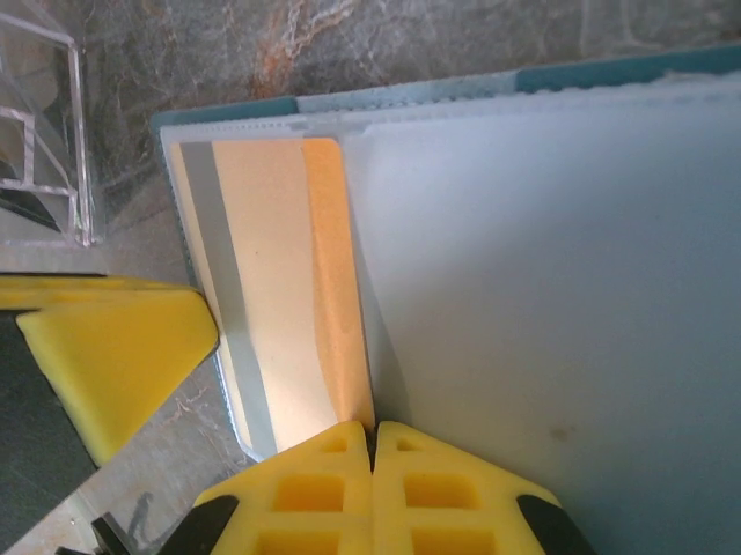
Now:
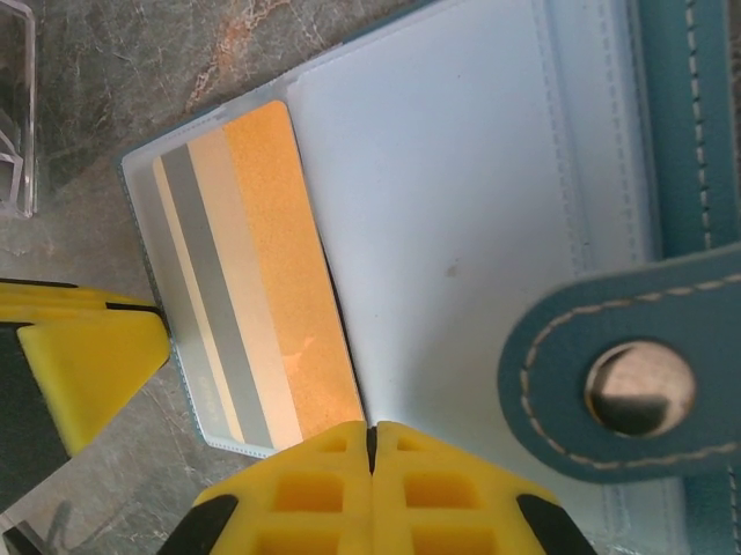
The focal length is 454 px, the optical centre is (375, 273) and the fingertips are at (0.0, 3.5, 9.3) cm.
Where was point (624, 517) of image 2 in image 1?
out of view
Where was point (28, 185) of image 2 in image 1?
[84, 214]
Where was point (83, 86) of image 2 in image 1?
[125, 119]
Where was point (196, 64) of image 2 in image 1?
[233, 98]
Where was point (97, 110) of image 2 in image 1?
[139, 145]
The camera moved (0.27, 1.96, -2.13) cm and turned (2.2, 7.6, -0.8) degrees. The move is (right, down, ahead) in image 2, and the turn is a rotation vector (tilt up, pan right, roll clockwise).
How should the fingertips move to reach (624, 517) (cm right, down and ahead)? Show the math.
Match in image 1: out of view, so can't triangulate
Depth ≈ 8.1 cm
Right of the camera = (x - centre x) · depth / focal length = (624 - 375) · 8.1 / 454 = 4.4 cm
Down from the camera = (y - centre y) · depth / focal length = (517 - 273) · 8.1 / 454 = 4.4 cm
From the fingertips = (right, down, depth) - fingertips = (4.4, 4.4, 8.1) - (0.0, 3.5, 9.3) = (4.4, 0.9, -1.2) cm
Would closing now pinch that exact spot? maybe
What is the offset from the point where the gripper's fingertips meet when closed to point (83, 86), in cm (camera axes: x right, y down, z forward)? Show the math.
Match in image 1: (125, 119)
Lens distortion: small
Corrected for the turn = (125, 119) rotated by (-2.2, -7.6, 0.8) degrees = (46, 122)
Parallax in x = 46 - 83 = -37 px
Pixels from centre = 46 - 375 = -329 px
Depth = (focal length · move right - pixels from centre · move ahead) / parallax = (454 · 0.27 - (-329) · (-2.13)) / (-37) = (122.58 - 700.77) / (-37) = -578.19 / (-37) = 15.6 cm
Right of the camera = (x - centre x) · depth / focal length = (83 - 375) · 15.6 / 454 = -10.0 cm
Down from the camera = (y - centre y) · depth / focal length = (86 - 273) · 15.6 / 454 = -6.4 cm
From the fingertips = (right, down, depth) - fingertips = (-10.0, -6.4, 15.6) - (0.0, 3.5, 9.3) = (-10.0, -9.9, 6.3) cm
Would closing now pinch that exact spot? no
